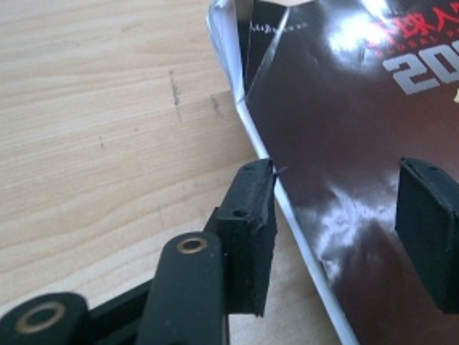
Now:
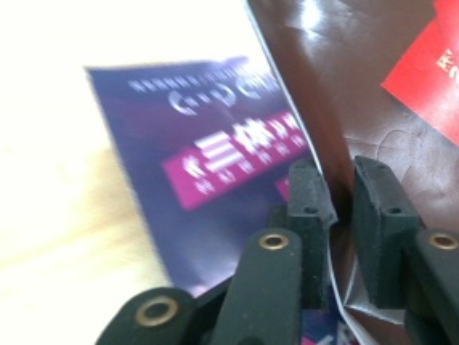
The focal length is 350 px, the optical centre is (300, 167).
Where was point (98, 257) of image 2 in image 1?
hidden
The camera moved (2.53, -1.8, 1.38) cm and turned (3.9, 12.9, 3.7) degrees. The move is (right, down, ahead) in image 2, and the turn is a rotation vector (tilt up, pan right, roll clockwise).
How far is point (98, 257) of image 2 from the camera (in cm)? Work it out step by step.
Match in image 1: hidden, so can't triangulate
Depth ≈ 14.9 cm
